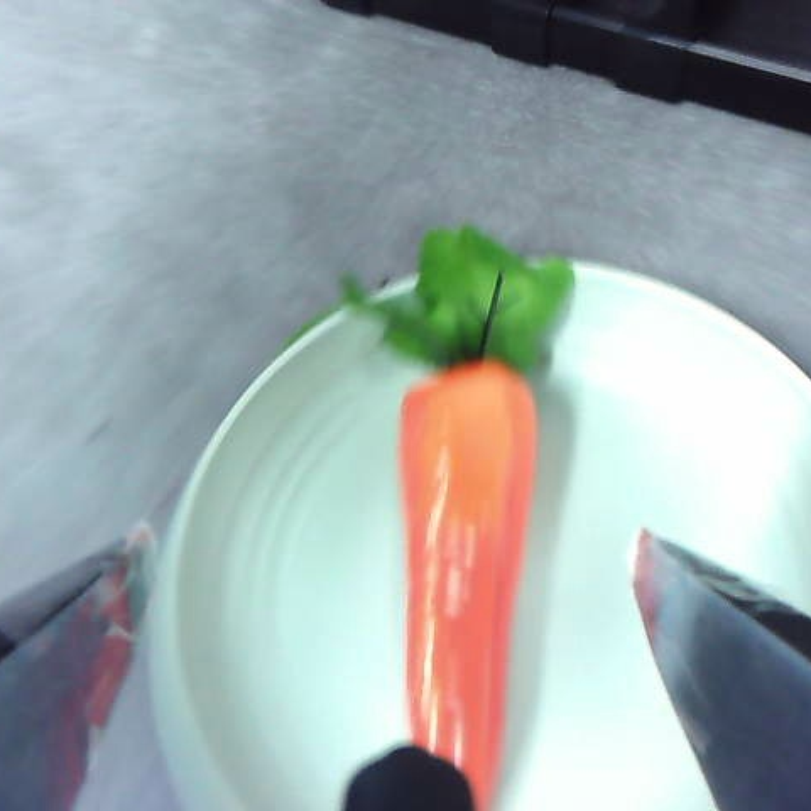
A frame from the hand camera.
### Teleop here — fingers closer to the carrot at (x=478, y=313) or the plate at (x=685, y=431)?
the carrot

